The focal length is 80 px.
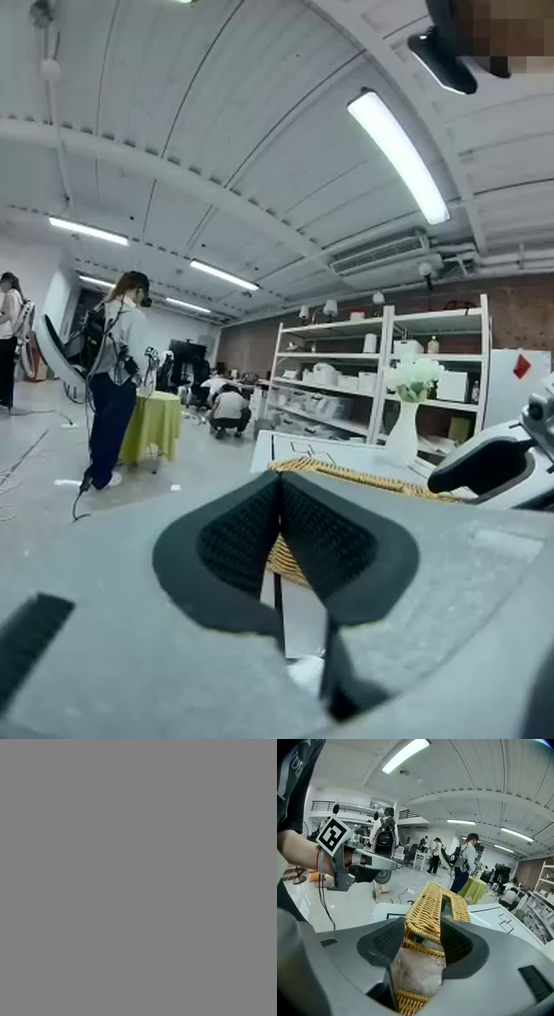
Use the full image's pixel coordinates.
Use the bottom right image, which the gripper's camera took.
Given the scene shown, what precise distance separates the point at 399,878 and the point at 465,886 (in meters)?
1.860

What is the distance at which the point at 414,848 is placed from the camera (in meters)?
3.927

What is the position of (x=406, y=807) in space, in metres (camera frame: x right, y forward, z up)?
(-0.474, 3.133, 3.305)

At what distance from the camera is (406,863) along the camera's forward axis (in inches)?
162.82

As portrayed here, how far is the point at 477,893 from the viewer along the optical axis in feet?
4.787

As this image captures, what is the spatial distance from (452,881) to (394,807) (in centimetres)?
393.0

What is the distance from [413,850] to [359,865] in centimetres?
400.3

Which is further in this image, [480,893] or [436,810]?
[436,810]

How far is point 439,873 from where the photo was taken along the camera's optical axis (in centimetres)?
398.4

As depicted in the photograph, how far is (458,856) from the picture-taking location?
1.326 m

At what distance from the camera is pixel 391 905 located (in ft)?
0.913

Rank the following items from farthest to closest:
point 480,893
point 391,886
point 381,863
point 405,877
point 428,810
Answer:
point 428,810 > point 405,877 > point 391,886 > point 480,893 > point 381,863

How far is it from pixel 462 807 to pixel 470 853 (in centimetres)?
257.8

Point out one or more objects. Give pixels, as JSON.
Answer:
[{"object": "clear plastic pack", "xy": [417, 971]}]

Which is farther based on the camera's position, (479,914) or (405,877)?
(405,877)

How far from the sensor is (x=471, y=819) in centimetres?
277.6

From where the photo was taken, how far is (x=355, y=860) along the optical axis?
0.155 metres

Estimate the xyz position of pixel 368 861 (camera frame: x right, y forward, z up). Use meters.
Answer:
(-0.105, 0.168, 0.035)
